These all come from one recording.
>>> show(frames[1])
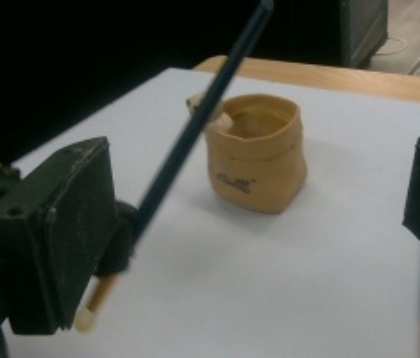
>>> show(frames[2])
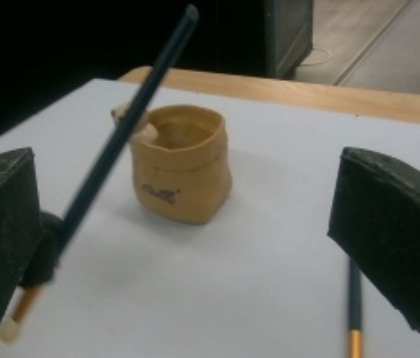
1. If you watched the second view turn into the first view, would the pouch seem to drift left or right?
Right.
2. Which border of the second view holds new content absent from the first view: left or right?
Right.
